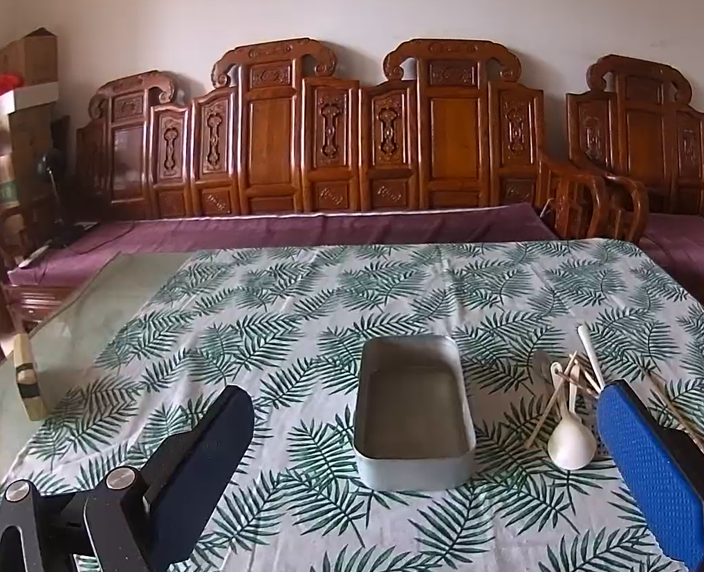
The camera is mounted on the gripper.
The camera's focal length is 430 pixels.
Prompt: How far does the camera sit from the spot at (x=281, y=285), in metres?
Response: 0.83

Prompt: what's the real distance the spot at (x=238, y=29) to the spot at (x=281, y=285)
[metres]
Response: 1.27

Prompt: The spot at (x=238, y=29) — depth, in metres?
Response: 1.48

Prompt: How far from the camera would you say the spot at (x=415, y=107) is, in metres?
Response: 1.48

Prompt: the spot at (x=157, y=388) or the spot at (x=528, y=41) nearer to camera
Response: spot at (x=157, y=388)

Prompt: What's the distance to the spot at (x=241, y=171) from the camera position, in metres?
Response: 1.62

